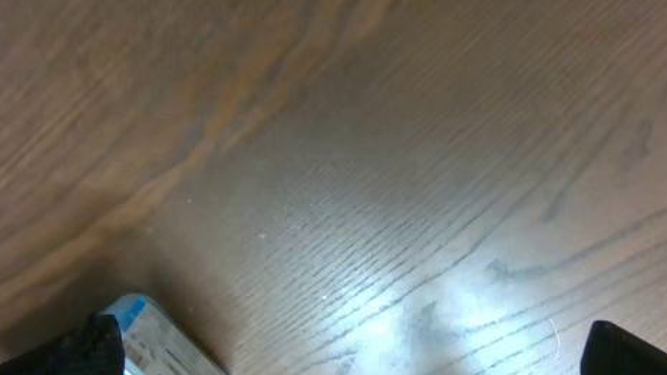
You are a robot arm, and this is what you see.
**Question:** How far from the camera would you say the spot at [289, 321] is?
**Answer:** About 35.3 cm.

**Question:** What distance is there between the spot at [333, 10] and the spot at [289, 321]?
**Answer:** About 22.3 cm.

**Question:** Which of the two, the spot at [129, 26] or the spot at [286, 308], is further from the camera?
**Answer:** The spot at [286, 308].

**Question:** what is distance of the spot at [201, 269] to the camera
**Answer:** About 34.3 cm.

